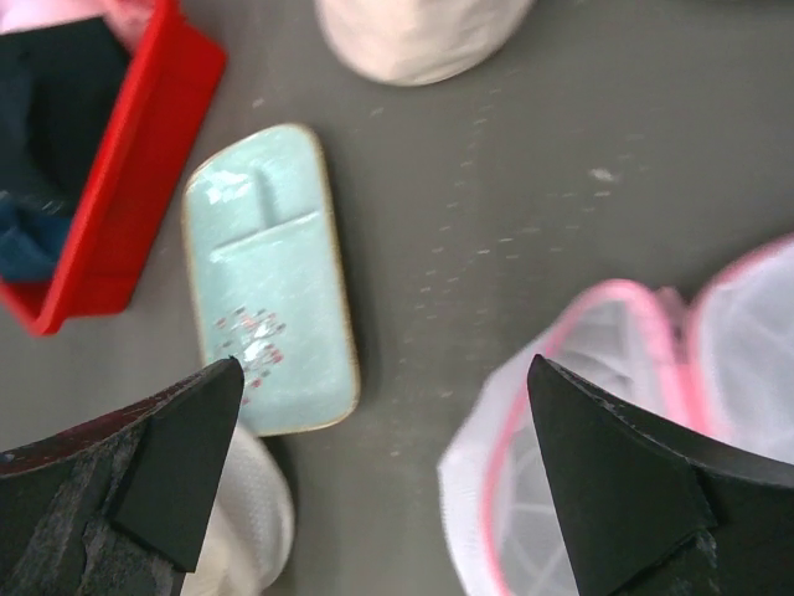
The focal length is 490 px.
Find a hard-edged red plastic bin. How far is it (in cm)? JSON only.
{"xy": [178, 65], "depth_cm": 36.7}
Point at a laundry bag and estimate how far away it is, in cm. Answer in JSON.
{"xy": [710, 365], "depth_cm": 21.5}
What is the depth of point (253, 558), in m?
0.330
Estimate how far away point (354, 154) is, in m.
0.351
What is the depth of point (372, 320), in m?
0.342
